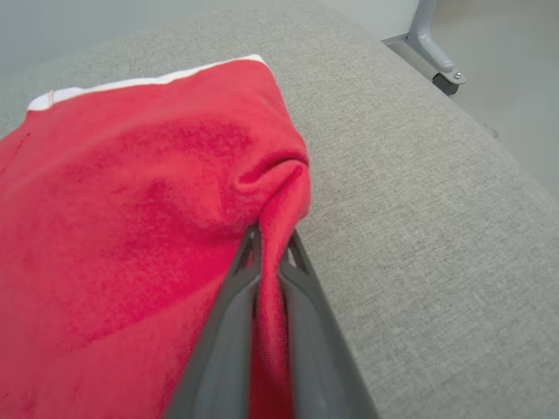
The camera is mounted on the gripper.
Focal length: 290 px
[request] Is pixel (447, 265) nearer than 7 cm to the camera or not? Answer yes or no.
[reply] No.
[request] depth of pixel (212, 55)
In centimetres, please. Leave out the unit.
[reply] 24.6
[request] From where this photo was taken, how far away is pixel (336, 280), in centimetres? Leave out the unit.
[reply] 15.1
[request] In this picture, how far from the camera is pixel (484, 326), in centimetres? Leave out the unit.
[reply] 14.8
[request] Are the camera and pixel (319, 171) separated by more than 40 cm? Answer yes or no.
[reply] No.
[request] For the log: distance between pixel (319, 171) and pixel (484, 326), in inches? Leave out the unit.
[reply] 4.7
